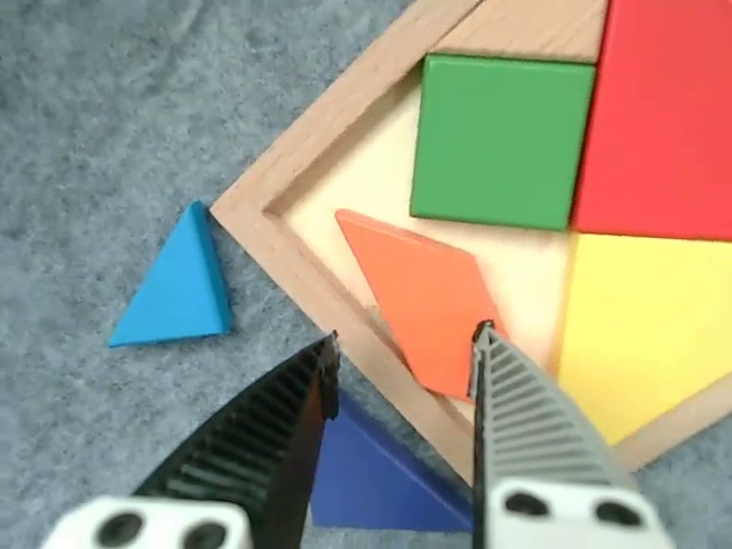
Is the dark blue triangle at (x=372, y=485)'s pixel column index in the image lower than the light blue triangle at (x=181, y=302)'s?

no

Seen from the camera, does reaching the dark blue triangle at (x=372, y=485) from its left put the hand between the light blue triangle at (x=181, y=302) and the dark blue triangle at (x=372, y=485)?

yes

To move the green square toward the middle of the image, do I slide it right or left?

left

After spinning the image half a turn, is the green square on the left-hand side?

yes

